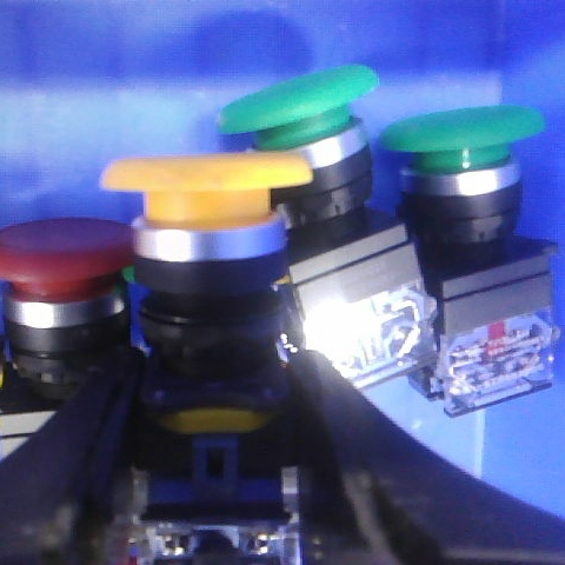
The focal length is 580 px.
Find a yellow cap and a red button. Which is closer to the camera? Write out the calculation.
Yellow cap: pixel (219, 188), depth ≈ 9.1 cm
Red button: pixel (62, 259), depth ≈ 11.7 cm
Comparison: 9.1 < 11.7
Closer to the camera: yellow cap
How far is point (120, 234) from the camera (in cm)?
12.9
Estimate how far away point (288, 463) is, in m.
0.10
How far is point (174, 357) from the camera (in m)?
0.10
